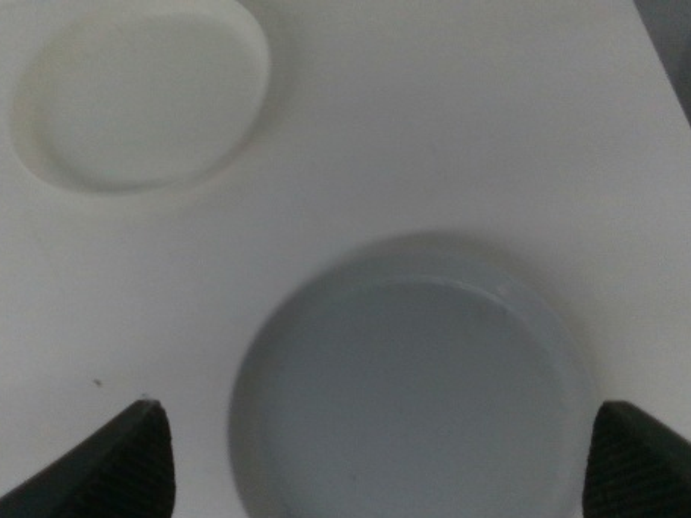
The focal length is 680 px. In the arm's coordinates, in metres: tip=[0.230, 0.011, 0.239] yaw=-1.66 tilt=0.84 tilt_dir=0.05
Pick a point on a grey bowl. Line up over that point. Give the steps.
Grey bowl: pixel (409, 409)
Spot straight below the gripper: below the picture
Gap right in the picture ≈ -0.007 m
Gap up in the picture ≈ 0.075 m
Picture right, in the arm's axes = (cos(yaw), sin(yaw)) = (cos(-1.66), sin(-1.66)) = (-0.089, -0.996)
Picture up, in the arm's axes = (-sin(yaw), cos(yaw)) = (0.996, -0.089)
Move = gap right * picture right + gap up * picture up = -0.007 * (-0.089, -0.996) + 0.075 * (0.996, -0.089) = (0.075, 0.000) m
New position = tip + move = (0.230, 0.011) + (0.075, 0.000) = (0.305, 0.011) m
Length of the move = sqrt(0.075^2 + 0.000^2) = 0.075 m
Already lined up (within 0.02 m)? 0.075 >= 0.02, so no
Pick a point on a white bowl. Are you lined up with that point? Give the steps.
White bowl: pixel (144, 99)
Spot straight below the gripper: below the picture
Gap right in the picture ≈ -0.182 m
Gap up in the picture ≈ 0.300 m
Picture right, in the arm's axes = (cos(yaw), sin(yaw)) = (cos(-1.66), sin(-1.66)) = (-0.089, -0.996)
Picture up, in the arm's axes = (-sin(yaw), cos(yaw)) = (0.996, -0.089)
Move = gap right * picture right + gap up * picture up = -0.182 * (-0.089, -0.996) + 0.300 * (0.996, -0.089) = (0.315, 0.155) m
New position = tip + move = (0.230, 0.011) + (0.315, 0.155) = (0.545, 0.166) m
Length of the move = sqrt(0.315^2 + 0.155^2) = 0.351 m
Lined up (within 0.02 m)? 0.351 >= 0.02, so no
